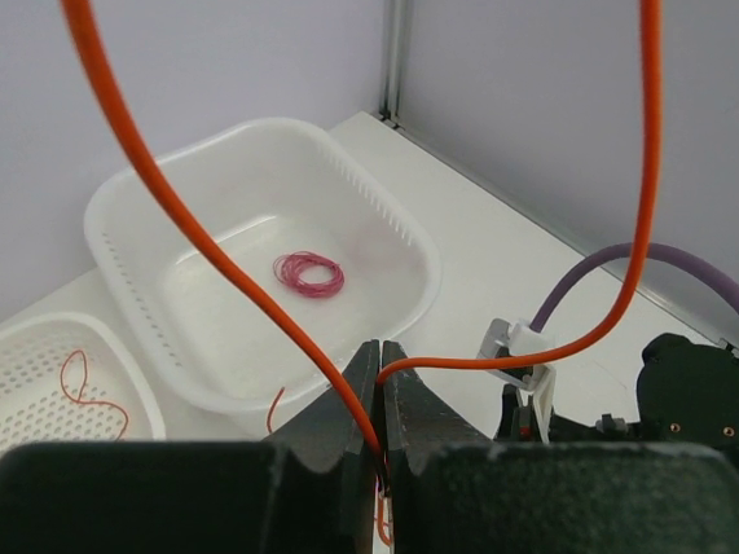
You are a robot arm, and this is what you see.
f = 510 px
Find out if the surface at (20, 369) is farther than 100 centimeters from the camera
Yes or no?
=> no
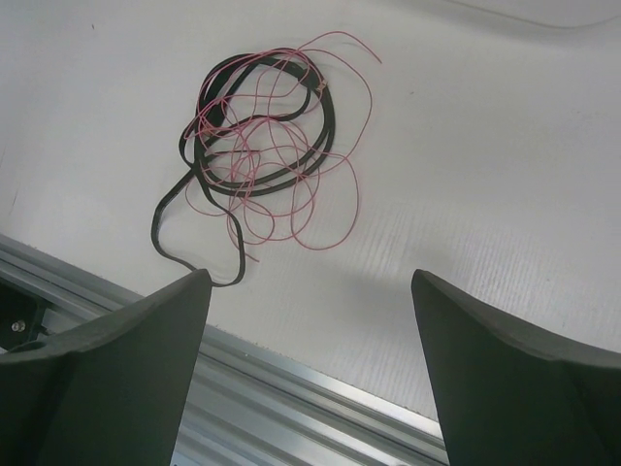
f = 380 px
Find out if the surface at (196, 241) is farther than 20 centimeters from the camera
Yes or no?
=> yes
